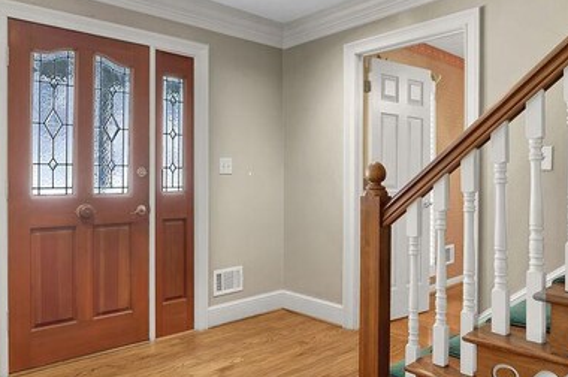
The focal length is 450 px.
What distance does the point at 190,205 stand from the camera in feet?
10.5

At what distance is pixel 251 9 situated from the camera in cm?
337

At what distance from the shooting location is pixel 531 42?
263cm

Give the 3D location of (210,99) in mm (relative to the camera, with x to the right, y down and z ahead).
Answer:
(-567, -666, 3301)

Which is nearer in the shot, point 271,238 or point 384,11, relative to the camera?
point 384,11

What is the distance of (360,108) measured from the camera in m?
3.44

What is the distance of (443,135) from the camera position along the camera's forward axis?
4.64 metres

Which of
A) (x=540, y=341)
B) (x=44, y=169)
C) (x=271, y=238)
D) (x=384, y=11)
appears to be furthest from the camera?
(x=271, y=238)

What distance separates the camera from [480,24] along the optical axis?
2800 millimetres

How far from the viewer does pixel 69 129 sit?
2.51 metres

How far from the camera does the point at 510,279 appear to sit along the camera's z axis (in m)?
2.65

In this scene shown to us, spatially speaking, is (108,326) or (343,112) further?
(343,112)

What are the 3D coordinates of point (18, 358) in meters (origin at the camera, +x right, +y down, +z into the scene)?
(-1.51, 0.97, 2.33)

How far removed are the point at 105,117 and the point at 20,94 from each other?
0.51m

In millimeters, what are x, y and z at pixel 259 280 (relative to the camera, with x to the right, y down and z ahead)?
(-221, 762, 3688)

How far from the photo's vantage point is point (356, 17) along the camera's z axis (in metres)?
3.34

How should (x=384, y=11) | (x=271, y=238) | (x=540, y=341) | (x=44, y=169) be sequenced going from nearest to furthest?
(x=540, y=341) < (x=44, y=169) < (x=384, y=11) < (x=271, y=238)

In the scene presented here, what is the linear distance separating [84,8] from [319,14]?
1750 mm

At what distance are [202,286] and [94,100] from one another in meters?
1.52

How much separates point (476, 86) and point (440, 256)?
1.39 meters

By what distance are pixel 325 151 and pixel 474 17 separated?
1.31 m

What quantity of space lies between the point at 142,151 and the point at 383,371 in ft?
6.32
